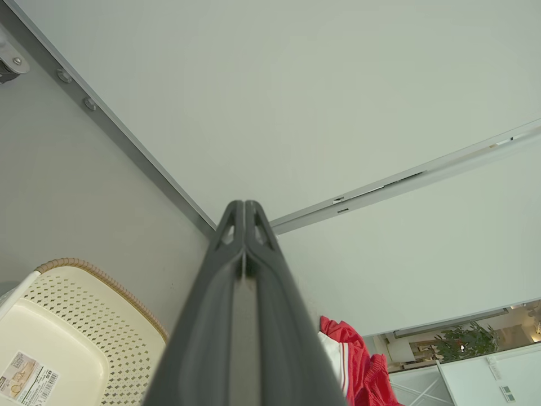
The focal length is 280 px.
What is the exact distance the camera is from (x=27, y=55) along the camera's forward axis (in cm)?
54.9

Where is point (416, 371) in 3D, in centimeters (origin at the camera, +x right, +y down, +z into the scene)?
(174.7, 202.7, 352.8)

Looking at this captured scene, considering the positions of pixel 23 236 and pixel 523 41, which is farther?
pixel 523 41

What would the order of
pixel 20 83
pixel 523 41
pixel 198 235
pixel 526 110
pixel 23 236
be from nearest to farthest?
1. pixel 23 236
2. pixel 20 83
3. pixel 523 41
4. pixel 526 110
5. pixel 198 235

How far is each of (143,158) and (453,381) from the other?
13.212ft

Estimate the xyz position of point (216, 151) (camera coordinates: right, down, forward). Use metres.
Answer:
(-0.149, -0.141, 0.746)

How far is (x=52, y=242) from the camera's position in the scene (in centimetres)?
48.1

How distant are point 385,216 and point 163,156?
722mm

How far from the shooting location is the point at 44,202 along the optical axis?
0.492m

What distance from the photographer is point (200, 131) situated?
0.700 metres

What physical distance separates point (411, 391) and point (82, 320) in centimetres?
408.5

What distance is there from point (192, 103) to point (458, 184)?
0.797 metres

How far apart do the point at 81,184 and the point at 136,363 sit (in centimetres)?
40.2

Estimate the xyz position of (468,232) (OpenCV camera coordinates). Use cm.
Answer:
(67.3, 10.0, 101.4)

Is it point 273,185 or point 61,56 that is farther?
point 273,185

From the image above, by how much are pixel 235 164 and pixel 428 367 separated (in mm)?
3947

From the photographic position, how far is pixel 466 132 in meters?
0.759

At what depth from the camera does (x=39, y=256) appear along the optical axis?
1.480 ft

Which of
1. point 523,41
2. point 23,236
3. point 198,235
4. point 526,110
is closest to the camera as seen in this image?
point 23,236

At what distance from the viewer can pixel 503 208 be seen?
0.946m

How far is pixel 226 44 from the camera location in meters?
0.570

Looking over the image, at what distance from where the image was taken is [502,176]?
0.859 m

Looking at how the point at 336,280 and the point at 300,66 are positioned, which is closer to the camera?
the point at 300,66
